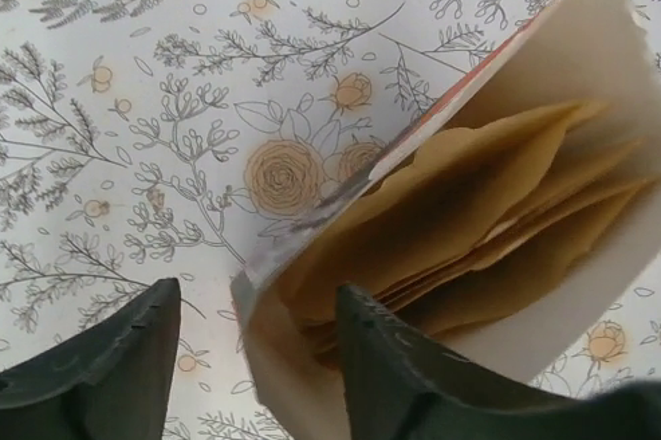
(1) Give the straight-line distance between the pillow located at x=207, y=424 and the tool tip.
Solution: pillow not found
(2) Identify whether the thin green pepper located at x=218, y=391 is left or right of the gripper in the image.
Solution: no thin green pepper in view
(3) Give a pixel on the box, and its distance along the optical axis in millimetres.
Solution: x=616, y=54, 137 millimetres
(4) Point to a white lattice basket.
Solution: not found
